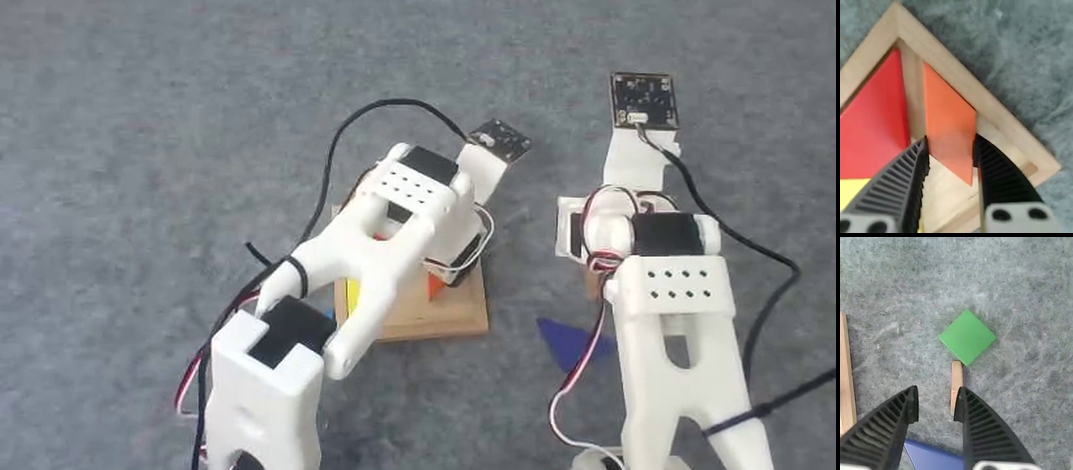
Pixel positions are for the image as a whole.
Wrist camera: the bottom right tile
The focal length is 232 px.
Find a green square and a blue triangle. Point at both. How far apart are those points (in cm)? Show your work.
Green square: pixel (967, 336), depth ≈ 19.8 cm
Blue triangle: pixel (934, 460), depth ≈ 19.6 cm
Offset in the image plane ≈ 10.8 cm
Depth offset = 19.8 - 19.6 = 0.2 cm
Distance = sqrt(offset in the image plane^2 + depth offset^2) = sqrt(10.8^2 + 0.2^2) = 10.8 cm
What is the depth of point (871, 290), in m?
0.213
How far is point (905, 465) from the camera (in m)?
0.204
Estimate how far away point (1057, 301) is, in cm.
20.3
